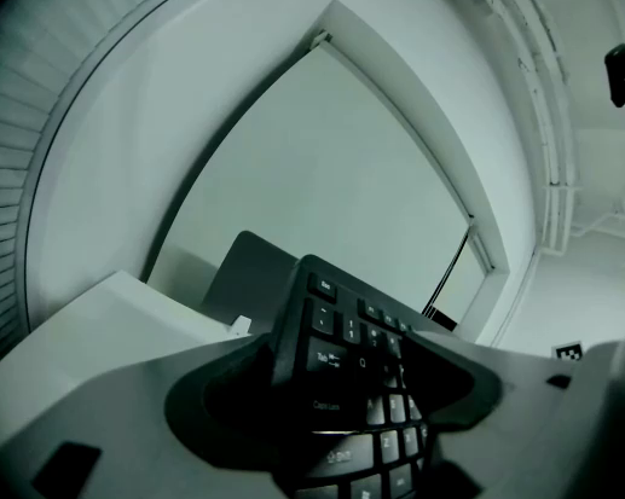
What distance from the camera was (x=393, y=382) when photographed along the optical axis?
0.09 meters

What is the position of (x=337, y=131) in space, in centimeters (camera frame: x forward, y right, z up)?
(56.3, 7.9, 41.2)

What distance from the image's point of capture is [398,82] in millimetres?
499

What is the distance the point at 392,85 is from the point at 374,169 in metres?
0.36

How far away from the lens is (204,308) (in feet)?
1.36

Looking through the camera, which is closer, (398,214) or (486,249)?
(398,214)

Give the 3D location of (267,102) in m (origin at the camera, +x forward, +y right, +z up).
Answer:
(0.482, -0.153, 0.460)

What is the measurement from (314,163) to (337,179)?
0.317 feet

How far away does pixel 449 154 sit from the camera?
0.65 m

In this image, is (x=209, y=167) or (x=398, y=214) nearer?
(x=209, y=167)

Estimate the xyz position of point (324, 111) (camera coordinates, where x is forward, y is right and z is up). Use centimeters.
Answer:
(53.4, 2.9, 46.9)

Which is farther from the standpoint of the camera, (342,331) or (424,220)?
(424,220)

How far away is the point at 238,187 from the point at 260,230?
0.479 ft

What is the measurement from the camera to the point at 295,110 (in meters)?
0.51

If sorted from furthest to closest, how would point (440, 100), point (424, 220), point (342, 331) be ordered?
point (424, 220) → point (440, 100) → point (342, 331)

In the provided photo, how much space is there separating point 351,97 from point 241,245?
634 mm

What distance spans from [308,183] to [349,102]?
0.35 m

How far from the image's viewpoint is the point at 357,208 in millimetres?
655

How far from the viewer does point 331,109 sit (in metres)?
0.54

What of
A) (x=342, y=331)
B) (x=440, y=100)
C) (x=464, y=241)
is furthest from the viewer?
(x=464, y=241)

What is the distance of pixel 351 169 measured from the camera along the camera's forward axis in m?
0.61

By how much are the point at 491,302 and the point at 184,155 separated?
221.5cm

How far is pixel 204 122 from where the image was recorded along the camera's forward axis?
415 millimetres
